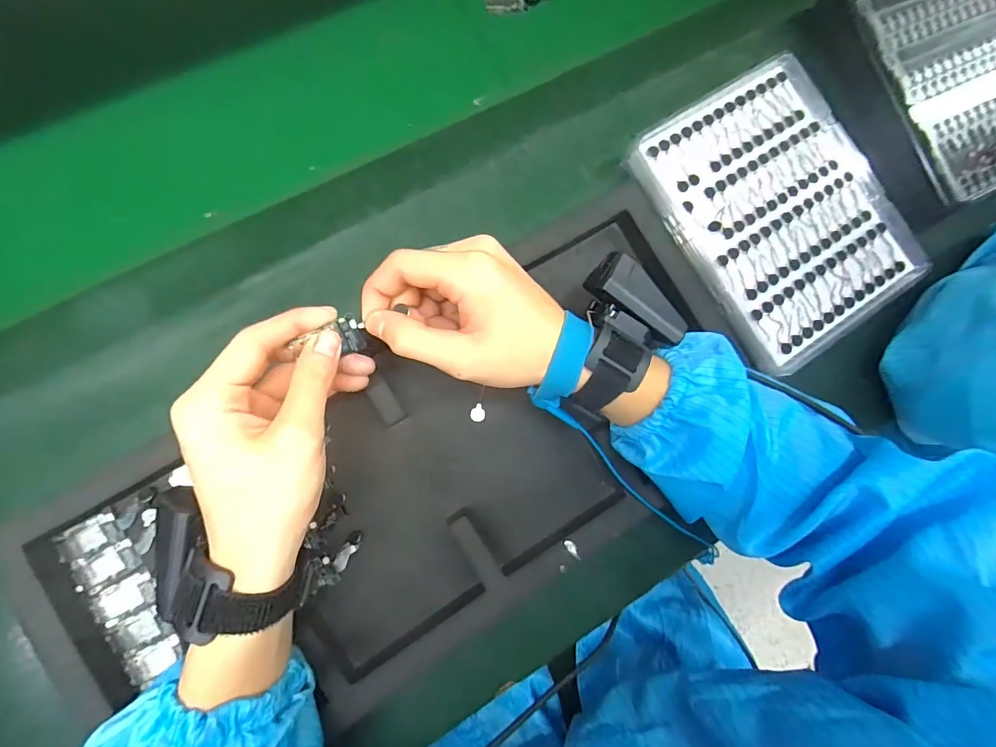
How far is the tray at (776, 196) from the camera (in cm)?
37.2
